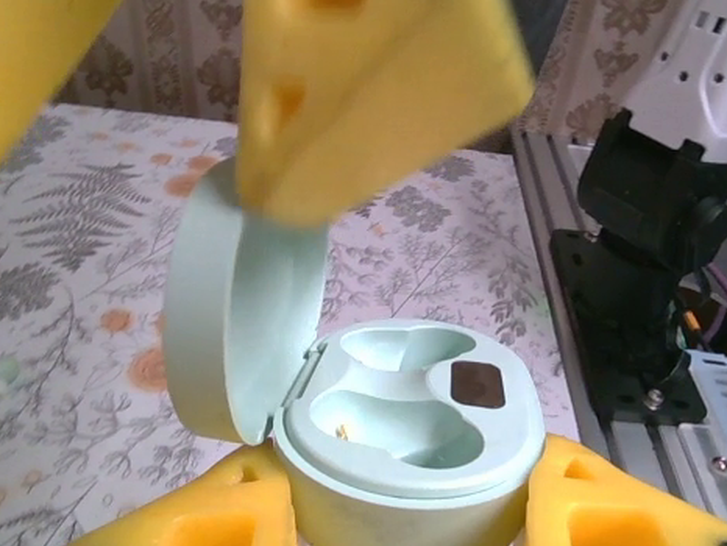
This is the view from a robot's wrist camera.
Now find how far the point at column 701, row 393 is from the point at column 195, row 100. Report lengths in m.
Approximately 0.594 meters
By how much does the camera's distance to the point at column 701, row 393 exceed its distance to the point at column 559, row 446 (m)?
Approximately 0.308 meters
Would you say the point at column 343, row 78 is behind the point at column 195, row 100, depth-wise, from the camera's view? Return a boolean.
False
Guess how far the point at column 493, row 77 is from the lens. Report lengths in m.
Approximately 0.070 meters
